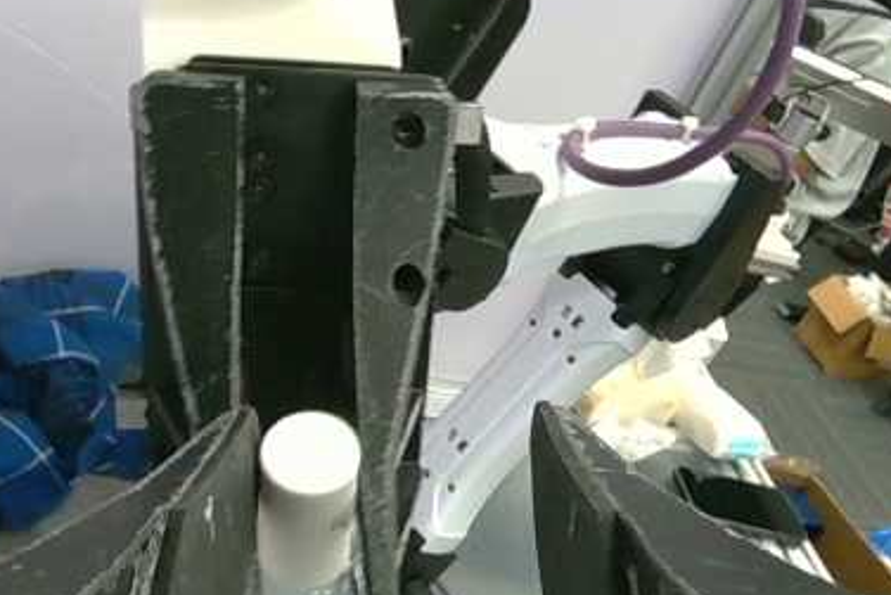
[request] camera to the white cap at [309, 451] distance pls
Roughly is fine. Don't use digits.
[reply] fourteen centimetres
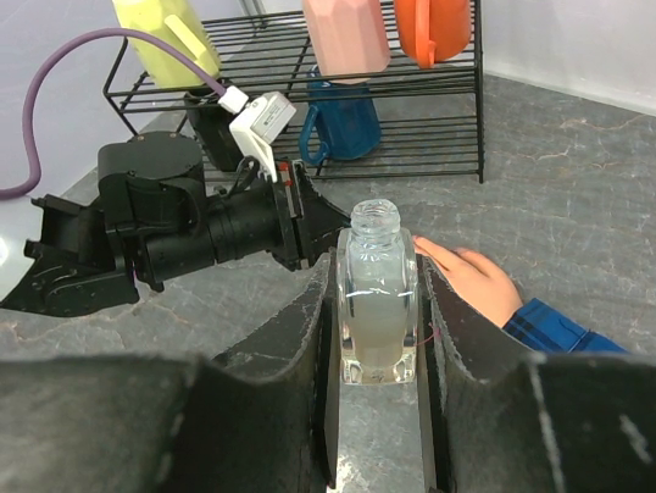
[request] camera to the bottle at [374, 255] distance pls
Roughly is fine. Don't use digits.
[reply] twelve centimetres
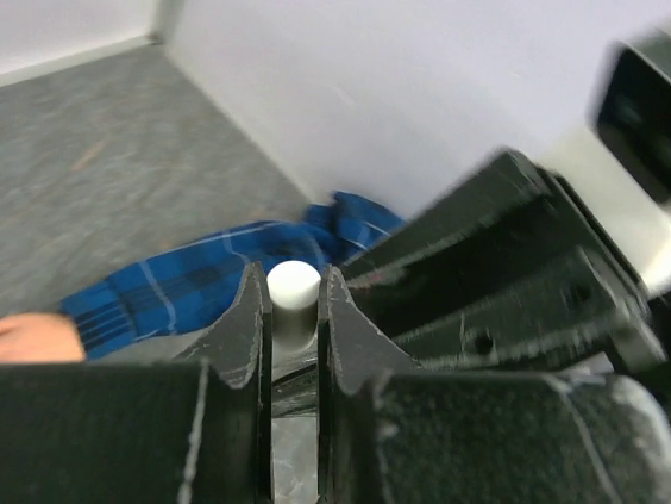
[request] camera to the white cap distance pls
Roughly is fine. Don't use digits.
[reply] twelve centimetres
